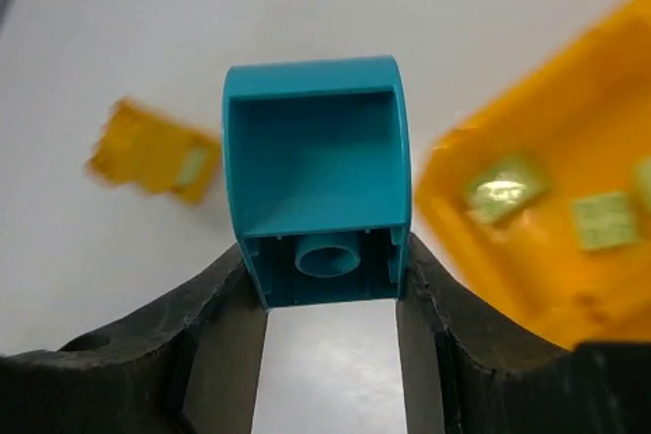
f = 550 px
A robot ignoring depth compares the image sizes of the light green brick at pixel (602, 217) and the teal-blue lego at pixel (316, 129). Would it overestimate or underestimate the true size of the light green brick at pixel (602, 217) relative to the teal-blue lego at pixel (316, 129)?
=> underestimate
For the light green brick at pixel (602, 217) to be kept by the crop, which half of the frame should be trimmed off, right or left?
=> left
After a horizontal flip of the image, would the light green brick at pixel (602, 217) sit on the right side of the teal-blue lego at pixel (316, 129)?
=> no
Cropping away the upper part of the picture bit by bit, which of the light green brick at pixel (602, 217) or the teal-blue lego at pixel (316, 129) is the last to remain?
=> the light green brick
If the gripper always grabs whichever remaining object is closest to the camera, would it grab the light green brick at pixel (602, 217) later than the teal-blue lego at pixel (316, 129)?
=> yes
